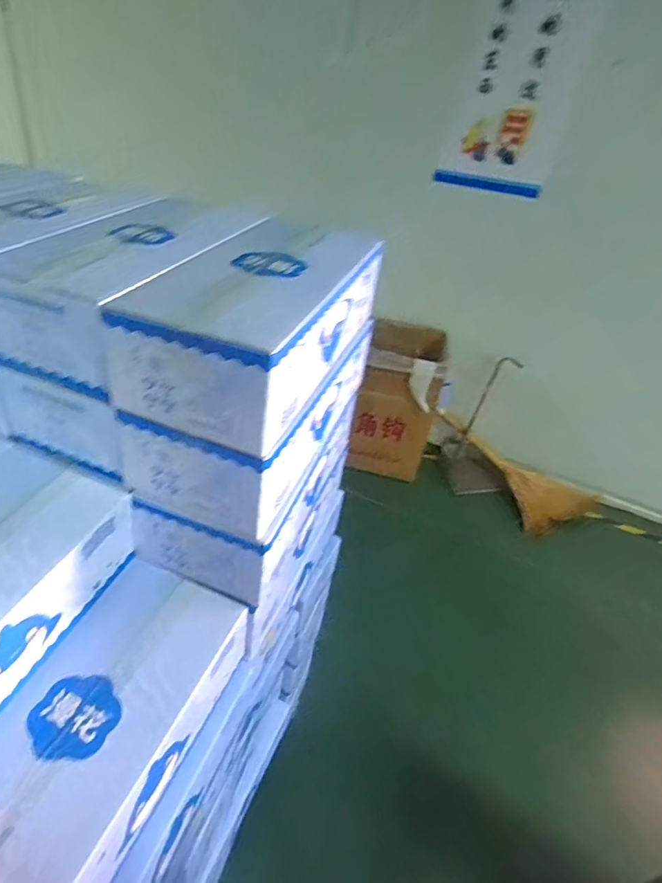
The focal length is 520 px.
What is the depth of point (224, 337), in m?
0.58
